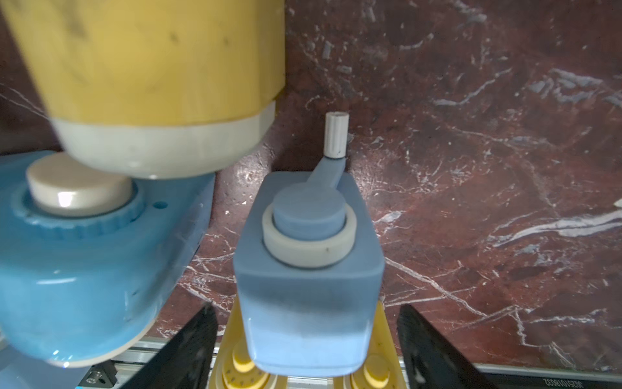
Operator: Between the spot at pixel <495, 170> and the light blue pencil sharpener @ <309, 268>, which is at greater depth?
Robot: spot at pixel <495, 170>
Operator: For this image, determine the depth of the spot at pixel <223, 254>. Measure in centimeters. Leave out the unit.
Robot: 17.2
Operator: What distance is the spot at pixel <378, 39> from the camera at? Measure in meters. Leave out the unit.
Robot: 0.105
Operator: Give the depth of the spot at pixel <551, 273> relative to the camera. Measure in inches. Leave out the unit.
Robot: 6.9
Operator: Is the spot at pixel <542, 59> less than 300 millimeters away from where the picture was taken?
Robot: Yes
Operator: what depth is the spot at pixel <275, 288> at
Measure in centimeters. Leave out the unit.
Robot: 7.2
